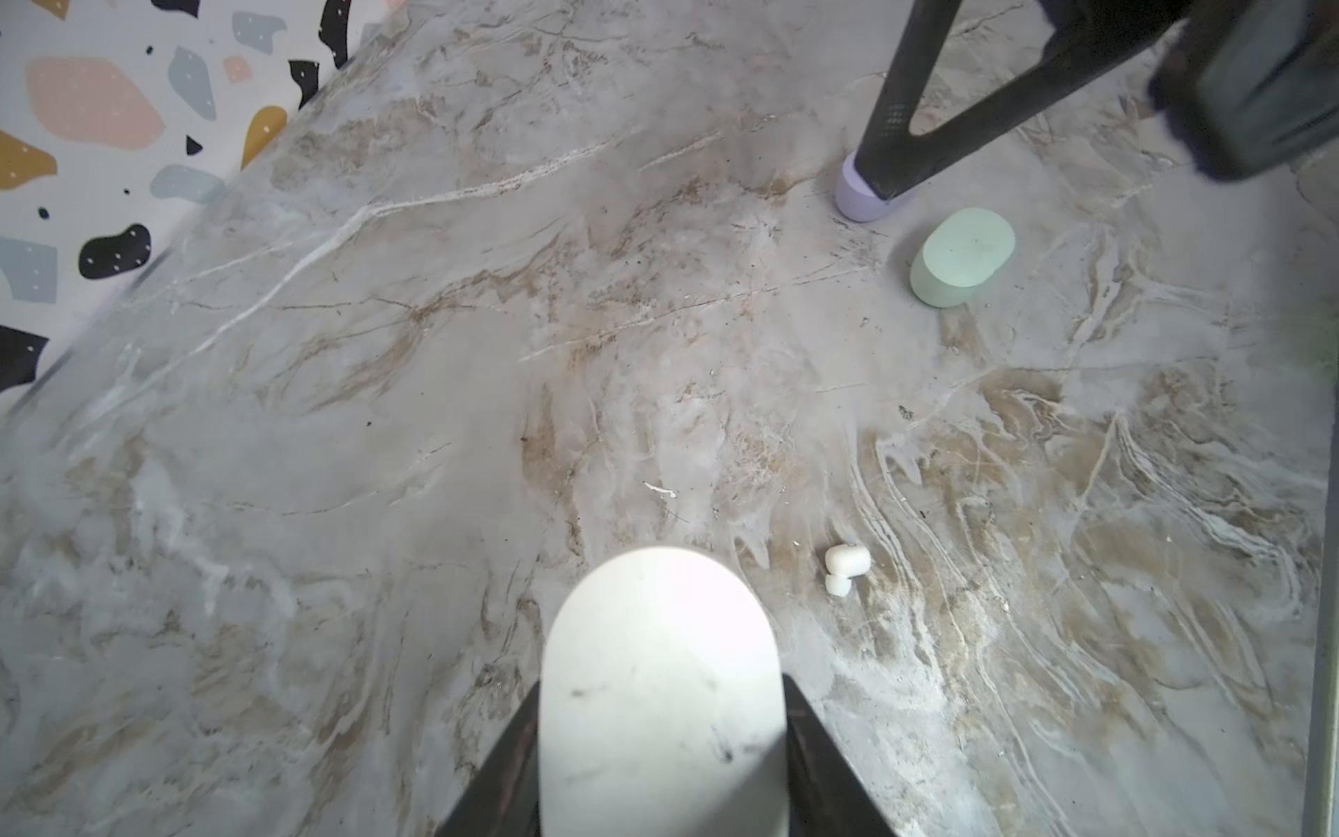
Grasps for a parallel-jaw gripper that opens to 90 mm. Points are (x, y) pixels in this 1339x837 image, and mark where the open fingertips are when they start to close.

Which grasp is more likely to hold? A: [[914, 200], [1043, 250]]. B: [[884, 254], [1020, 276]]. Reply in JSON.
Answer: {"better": "B", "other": "slips"}

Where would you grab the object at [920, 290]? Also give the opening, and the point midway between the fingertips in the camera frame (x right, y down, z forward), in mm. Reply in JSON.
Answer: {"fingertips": [[907, 241], [999, 299]], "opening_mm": 63, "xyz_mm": [179, -99, 288]}

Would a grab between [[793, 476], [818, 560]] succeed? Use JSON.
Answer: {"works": false, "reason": "finger_hits_object"}

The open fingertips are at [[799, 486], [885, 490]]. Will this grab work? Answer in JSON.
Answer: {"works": false, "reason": "misses"}

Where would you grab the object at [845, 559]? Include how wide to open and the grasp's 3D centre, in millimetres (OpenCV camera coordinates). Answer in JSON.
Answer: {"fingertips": [[827, 525], [862, 614]], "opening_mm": 43, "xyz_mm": [94, 61, 239]}

